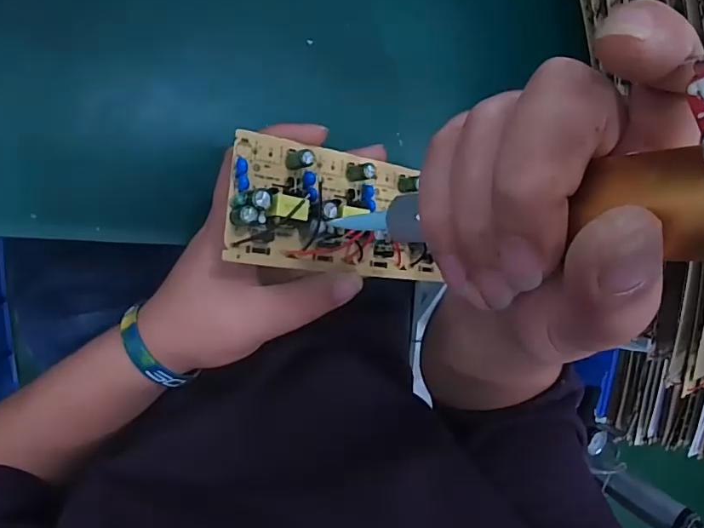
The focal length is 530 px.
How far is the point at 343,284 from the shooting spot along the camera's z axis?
0.258 m

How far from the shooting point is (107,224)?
291 millimetres

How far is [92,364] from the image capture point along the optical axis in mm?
273

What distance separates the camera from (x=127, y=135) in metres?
0.279

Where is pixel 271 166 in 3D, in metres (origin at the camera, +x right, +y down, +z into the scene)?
(-0.038, -0.046, 0.242)

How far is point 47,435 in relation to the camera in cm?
26.7

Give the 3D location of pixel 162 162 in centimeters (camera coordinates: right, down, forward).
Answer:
(-11.1, -5.9, 29.0)

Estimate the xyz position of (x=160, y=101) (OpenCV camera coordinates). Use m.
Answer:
(-0.111, -0.095, 0.282)

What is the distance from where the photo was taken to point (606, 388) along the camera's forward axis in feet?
3.688

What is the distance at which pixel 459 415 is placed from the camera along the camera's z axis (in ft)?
1.042

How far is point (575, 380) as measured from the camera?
0.358m

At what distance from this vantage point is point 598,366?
1104mm

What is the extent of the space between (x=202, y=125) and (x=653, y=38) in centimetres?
26.3
